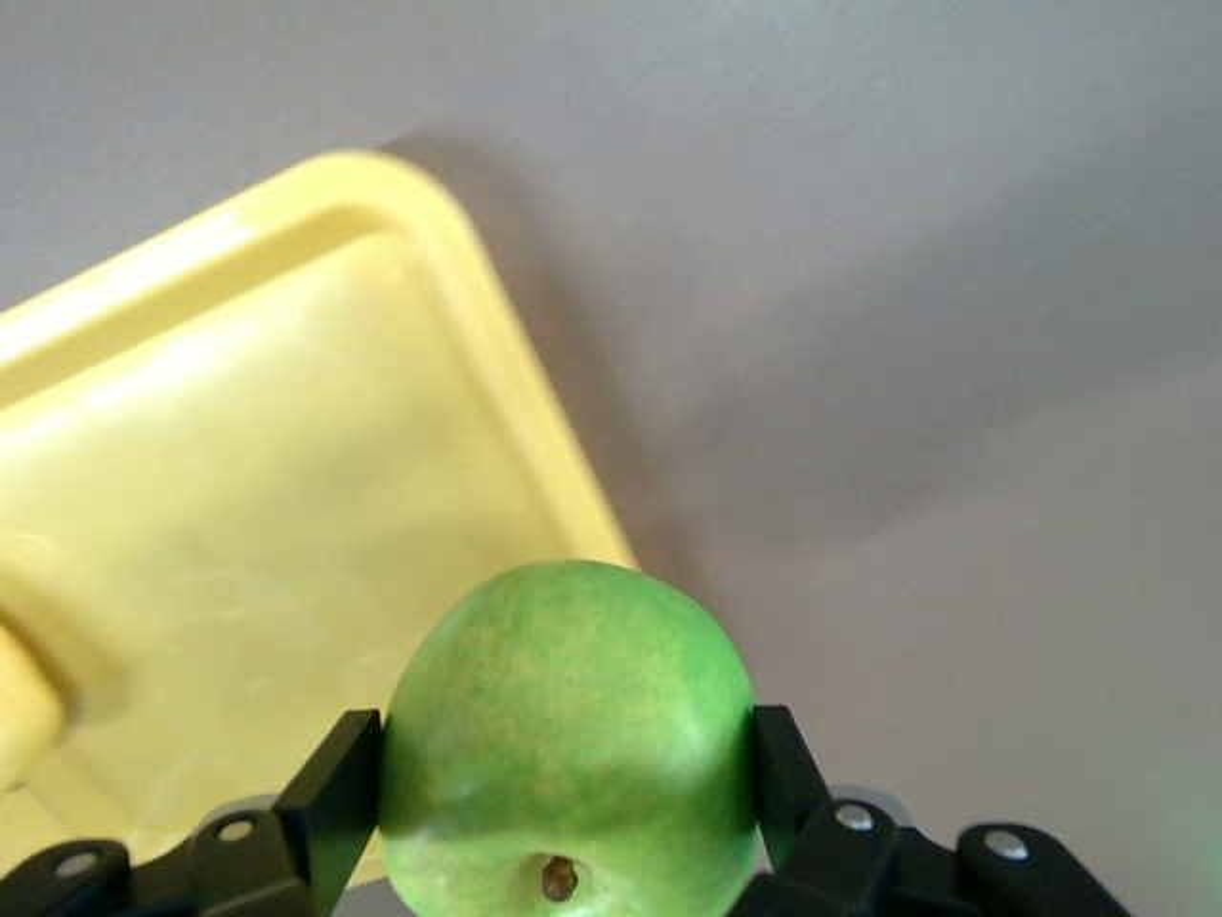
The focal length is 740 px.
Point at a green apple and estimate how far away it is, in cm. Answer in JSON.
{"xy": [566, 753], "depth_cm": 13.0}
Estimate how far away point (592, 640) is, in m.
0.14
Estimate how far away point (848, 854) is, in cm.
10.0
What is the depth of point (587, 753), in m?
0.13
